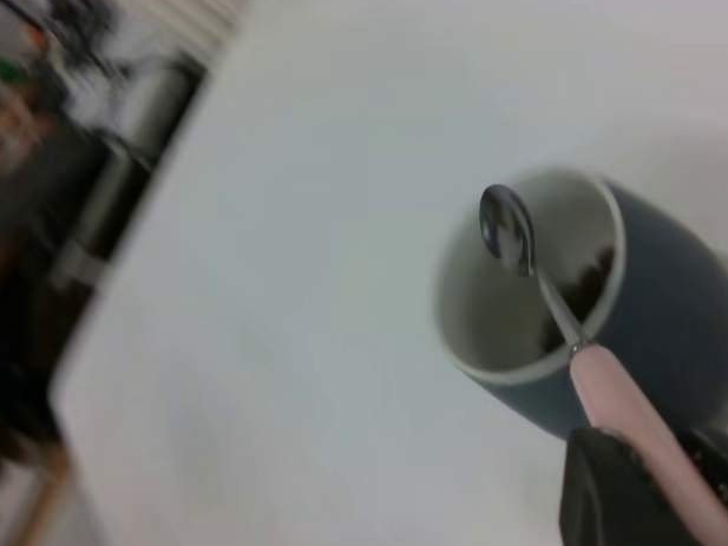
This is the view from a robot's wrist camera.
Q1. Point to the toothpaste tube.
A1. can't see any toothpaste tube

